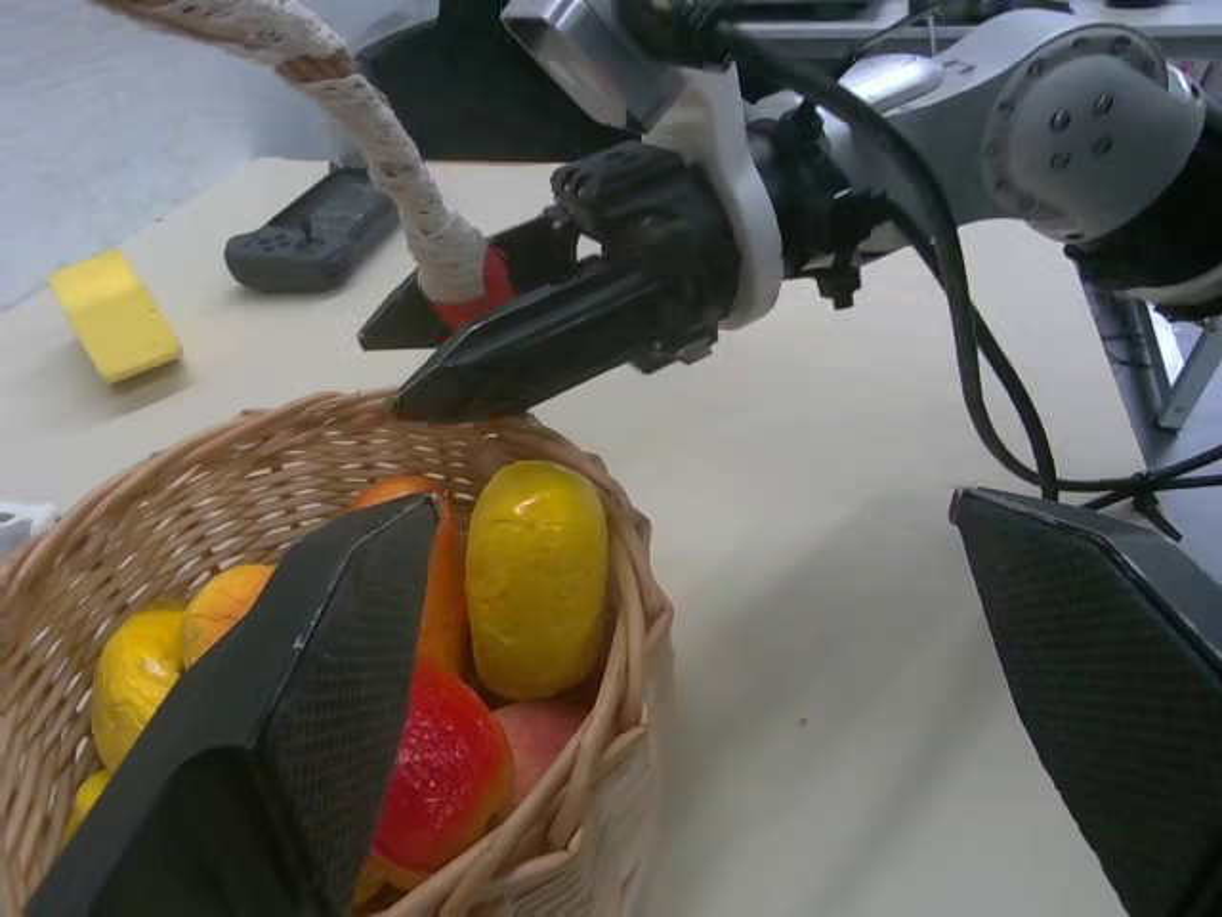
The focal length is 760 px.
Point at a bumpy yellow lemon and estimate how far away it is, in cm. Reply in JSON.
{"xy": [537, 543], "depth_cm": 21.2}
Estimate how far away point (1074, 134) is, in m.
0.216
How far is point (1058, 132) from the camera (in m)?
0.216
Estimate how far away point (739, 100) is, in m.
0.195
